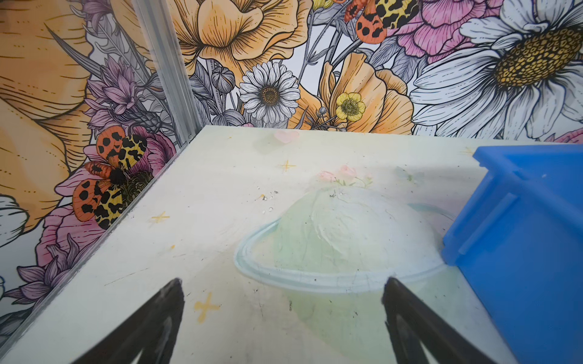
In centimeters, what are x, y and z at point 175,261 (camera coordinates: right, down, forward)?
(-12.0, 8.9, 22.6)

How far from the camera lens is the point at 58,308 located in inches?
7.61

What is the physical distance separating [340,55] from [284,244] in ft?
1.065

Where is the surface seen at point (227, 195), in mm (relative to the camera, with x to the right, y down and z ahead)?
(-83, 27, 301)

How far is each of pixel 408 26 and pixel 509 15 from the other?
0.449 ft

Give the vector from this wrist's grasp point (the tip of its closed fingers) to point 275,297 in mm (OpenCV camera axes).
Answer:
(-8, 59, 102)

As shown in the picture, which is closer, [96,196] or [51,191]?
[51,191]

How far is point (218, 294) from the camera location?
0.199 metres

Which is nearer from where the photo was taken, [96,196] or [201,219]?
[201,219]

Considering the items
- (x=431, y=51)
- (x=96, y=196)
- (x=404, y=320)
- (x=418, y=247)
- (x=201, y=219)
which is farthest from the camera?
(x=431, y=51)

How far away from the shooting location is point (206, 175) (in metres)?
0.335

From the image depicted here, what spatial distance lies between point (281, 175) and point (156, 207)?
0.602 feet

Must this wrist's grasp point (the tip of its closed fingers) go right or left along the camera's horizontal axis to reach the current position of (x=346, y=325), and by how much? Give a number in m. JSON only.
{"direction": "right", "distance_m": 0.055}

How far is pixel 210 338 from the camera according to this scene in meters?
0.174

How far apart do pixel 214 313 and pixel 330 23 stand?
0.416 m

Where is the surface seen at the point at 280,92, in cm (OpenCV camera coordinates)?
(-0.9, -16.1, 42.5)

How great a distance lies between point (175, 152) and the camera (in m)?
0.464

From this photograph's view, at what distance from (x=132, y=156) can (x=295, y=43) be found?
0.342 meters

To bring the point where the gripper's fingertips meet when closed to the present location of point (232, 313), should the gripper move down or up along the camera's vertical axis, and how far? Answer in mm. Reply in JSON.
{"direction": "down", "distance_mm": 68}

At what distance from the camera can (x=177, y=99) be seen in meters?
0.435

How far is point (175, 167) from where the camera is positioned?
0.354 m

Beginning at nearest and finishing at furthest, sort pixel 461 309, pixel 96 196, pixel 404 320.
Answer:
pixel 404 320
pixel 461 309
pixel 96 196

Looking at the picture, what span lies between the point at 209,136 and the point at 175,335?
0.385 metres

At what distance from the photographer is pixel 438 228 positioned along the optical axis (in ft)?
0.814

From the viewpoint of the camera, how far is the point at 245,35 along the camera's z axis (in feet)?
1.232

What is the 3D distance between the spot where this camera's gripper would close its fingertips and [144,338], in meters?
0.053
